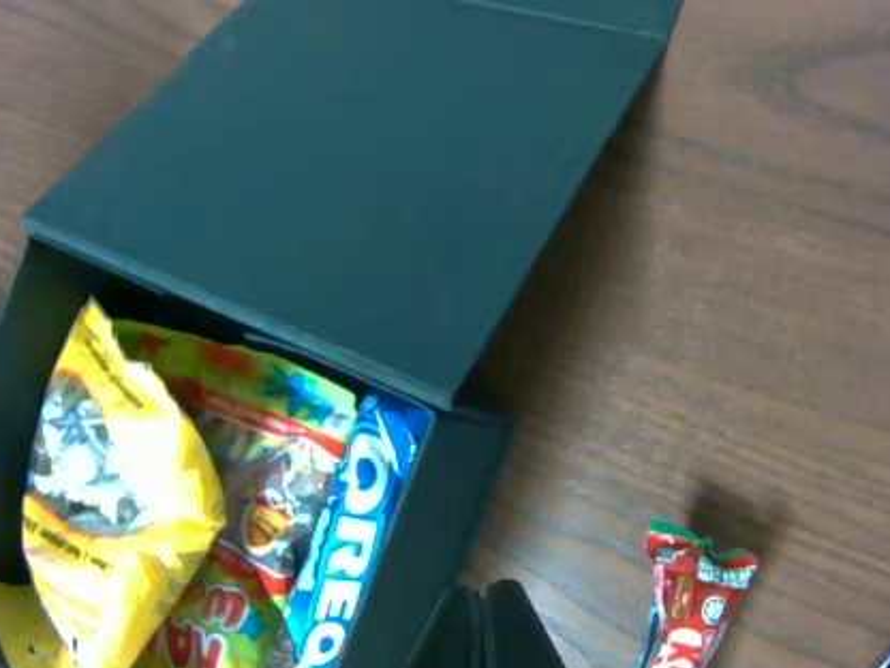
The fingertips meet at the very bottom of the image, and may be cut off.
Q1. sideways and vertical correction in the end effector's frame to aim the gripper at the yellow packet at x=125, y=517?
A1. It's 14.4cm to the left and 9.7cm down.

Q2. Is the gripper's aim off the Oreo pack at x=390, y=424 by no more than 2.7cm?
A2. no

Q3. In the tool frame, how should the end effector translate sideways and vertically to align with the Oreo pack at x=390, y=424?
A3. Move the gripper 3.2cm to the left and 5.2cm down.

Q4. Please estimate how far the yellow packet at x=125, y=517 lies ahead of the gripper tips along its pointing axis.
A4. Looks like 16.2cm.

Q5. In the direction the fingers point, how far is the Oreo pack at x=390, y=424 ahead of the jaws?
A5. 15.9cm forward.

